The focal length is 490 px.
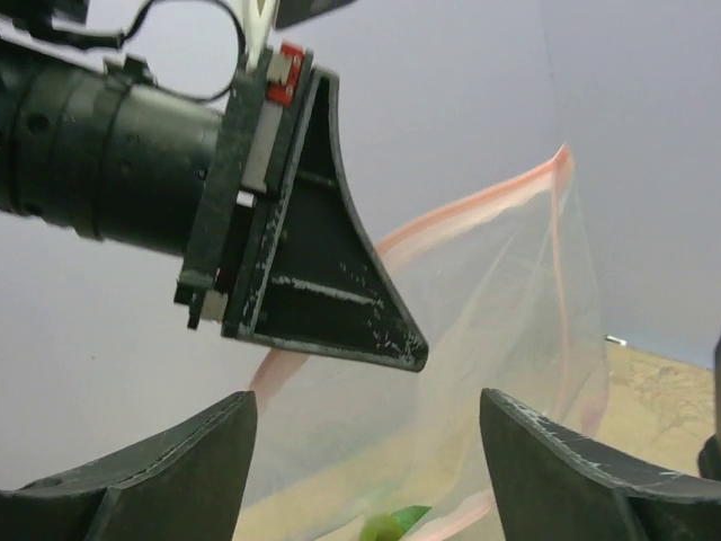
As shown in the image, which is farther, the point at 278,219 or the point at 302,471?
the point at 302,471

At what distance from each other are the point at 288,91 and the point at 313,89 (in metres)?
0.01

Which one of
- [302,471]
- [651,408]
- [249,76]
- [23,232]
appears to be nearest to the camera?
[249,76]

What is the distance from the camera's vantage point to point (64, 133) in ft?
0.49

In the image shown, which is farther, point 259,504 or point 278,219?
point 259,504

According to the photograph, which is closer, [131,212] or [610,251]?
[131,212]

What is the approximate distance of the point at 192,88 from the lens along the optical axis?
0.52 m

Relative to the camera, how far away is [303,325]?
185mm

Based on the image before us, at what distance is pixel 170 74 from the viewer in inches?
20.17

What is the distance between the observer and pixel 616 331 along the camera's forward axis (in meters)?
0.71

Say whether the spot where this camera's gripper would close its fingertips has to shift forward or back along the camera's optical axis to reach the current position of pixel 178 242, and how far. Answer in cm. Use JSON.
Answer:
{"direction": "forward", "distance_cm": 2.1}

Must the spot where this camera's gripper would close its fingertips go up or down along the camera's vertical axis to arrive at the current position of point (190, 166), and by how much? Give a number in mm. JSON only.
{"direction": "up", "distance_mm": 71}

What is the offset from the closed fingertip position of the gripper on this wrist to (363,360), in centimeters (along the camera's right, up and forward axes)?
(0.0, 0.2, 5.1)

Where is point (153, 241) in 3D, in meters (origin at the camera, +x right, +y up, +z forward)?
(-0.070, 0.010, 0.168)

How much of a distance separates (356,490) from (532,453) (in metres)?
0.49

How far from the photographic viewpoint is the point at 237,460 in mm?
121

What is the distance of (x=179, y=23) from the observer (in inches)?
20.08

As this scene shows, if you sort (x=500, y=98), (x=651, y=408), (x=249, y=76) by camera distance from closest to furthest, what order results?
(x=249, y=76)
(x=651, y=408)
(x=500, y=98)

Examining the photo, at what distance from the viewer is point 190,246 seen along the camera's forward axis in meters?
0.15

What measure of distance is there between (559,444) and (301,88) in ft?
0.43

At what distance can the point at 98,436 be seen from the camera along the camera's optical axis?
522mm

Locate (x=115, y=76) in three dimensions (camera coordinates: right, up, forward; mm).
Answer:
(-79, 63, 159)

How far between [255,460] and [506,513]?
0.53 m

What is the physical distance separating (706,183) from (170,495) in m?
0.62

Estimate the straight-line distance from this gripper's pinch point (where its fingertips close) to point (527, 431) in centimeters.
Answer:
5.7

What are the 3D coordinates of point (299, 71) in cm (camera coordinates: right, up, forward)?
(-2.0, 6.6, 16.2)

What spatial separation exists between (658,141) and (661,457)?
35.4cm
